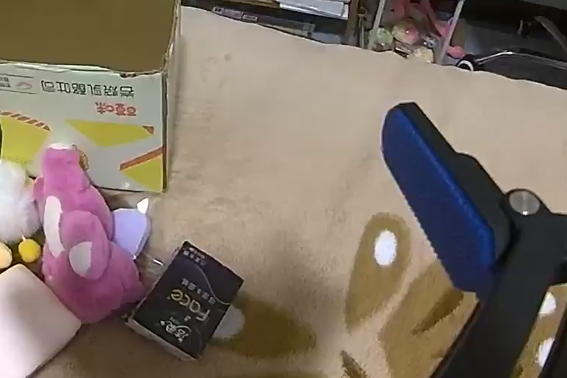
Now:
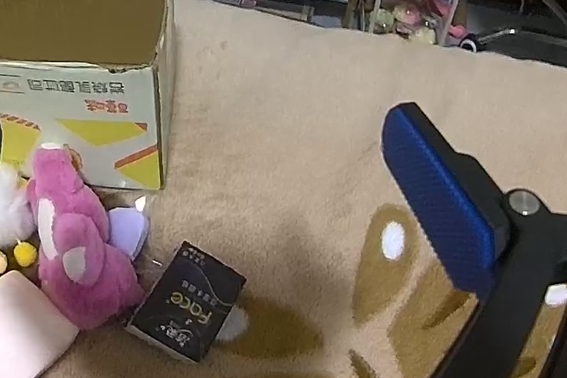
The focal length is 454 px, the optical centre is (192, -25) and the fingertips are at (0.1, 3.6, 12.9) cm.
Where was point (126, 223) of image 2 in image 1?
[129, 223]
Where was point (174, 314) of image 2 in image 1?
[174, 310]
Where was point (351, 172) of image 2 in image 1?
[350, 179]
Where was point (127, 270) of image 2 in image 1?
[130, 267]
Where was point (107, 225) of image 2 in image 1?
[111, 224]
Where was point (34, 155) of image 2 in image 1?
[43, 154]
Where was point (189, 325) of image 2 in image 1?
[188, 321]
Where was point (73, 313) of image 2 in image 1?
[77, 306]
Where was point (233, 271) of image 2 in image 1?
[231, 272]
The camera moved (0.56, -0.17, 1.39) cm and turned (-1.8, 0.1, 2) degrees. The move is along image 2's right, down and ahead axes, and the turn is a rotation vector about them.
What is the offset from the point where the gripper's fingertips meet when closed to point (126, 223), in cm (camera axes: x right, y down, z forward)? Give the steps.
In image 1: (129, 223)
Lens distortion: large, but it mostly cancels out here
Corrected for the turn = (129, 223) rotated by (1.8, -0.1, -2) degrees = (138, 207)
Parallax in y = 207 - 223 = -16 px
Pixels from centre = 207 - (-25) = 232 px
Depth = (focal length * move down - pixels from centre * move ahead) / parallax = (454 * (-0.17) - 232 * 1.39) / (-16) = (-77.18 - 322.48) / (-16) = -399.66 / (-16) = 25.0 cm
Right of the camera: about -4.1 cm
Down from the camera: about 15.5 cm
Offset = (right, down, depth) - fingertips = (-4.1, 15.5, 25.0) - (0.1, 3.6, 12.9) = (-4.2, 11.9, 12.1) cm
Between the fingers? no
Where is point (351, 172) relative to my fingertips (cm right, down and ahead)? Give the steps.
In image 1: (350, 179)
Lens distortion: too large to triangulate
Depth by eye: about 30.2 cm
Right of the camera: about 11.9 cm
Down from the camera: about 14.8 cm
Offset = (right, down, depth) - fingertips = (11.9, 14.8, 30.2) - (0.1, 3.6, 12.9) = (11.8, 11.2, 17.3) cm
Between the fingers? no
